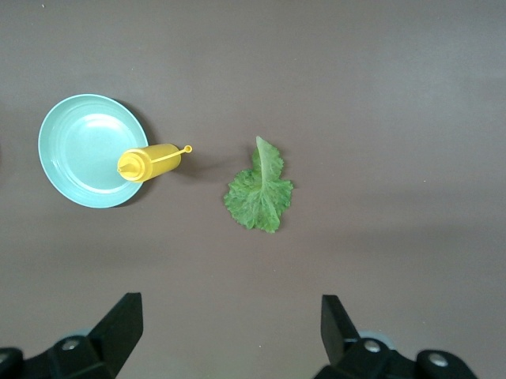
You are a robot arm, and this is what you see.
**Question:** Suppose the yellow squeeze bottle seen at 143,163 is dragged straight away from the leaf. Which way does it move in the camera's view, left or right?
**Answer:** Left

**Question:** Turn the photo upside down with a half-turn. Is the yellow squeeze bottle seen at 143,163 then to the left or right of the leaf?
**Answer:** Right

